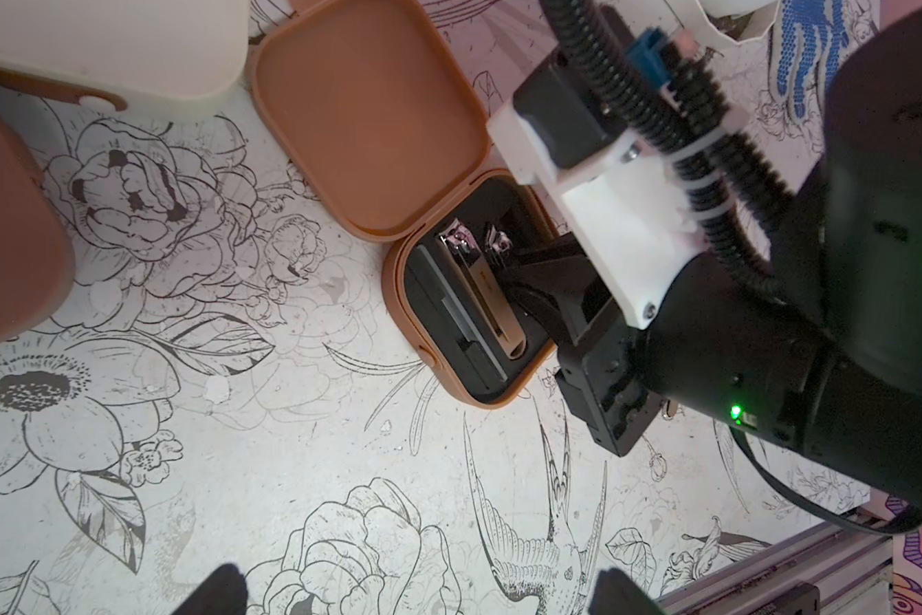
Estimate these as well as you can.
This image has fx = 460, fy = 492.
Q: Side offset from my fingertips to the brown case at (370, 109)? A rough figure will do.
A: Left: 3cm
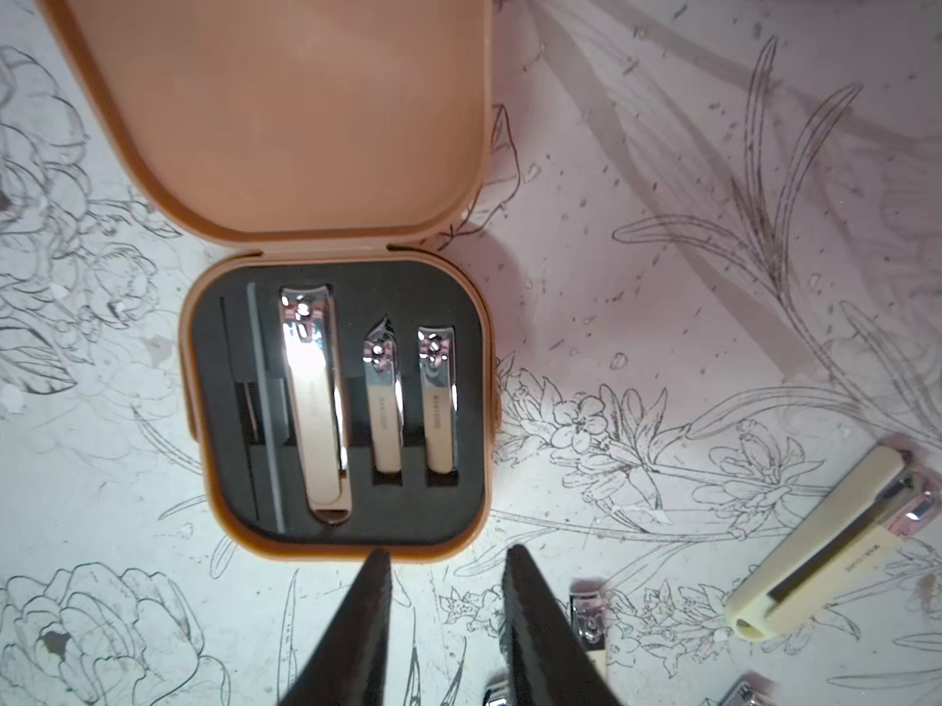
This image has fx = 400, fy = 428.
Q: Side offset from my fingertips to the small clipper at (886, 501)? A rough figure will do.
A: Right: 15cm
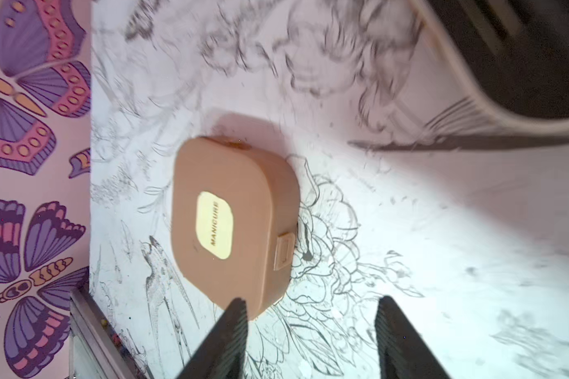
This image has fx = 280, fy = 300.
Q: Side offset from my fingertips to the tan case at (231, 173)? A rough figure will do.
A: Left: 5cm
